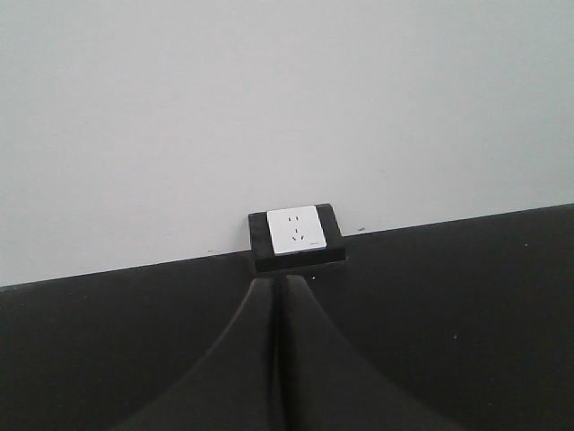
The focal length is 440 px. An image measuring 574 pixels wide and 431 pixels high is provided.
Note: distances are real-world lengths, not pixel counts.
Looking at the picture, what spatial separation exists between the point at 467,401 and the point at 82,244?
60.3 cm

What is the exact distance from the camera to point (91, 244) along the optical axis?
0.738 m

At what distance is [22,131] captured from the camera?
664mm

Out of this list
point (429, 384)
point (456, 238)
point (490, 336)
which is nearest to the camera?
point (429, 384)

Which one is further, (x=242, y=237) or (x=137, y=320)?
(x=242, y=237)

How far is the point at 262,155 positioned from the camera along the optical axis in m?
0.735

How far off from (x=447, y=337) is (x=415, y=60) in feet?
1.426

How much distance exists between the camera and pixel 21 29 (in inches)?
24.41

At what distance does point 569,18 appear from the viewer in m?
0.732

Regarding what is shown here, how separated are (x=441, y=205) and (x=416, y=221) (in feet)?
0.179

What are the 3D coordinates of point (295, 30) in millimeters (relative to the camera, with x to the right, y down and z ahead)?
(30, -250, 676)

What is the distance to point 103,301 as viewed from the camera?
66.4 centimetres

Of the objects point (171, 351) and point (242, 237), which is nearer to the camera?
point (171, 351)

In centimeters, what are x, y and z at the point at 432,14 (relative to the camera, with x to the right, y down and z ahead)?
(24.5, -28.3, 69.7)

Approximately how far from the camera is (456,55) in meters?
0.726

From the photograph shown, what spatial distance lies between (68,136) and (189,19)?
25.3cm

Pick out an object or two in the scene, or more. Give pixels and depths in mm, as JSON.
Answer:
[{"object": "wall socket", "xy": [296, 230], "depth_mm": 725}]

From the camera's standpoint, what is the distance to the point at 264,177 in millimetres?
748
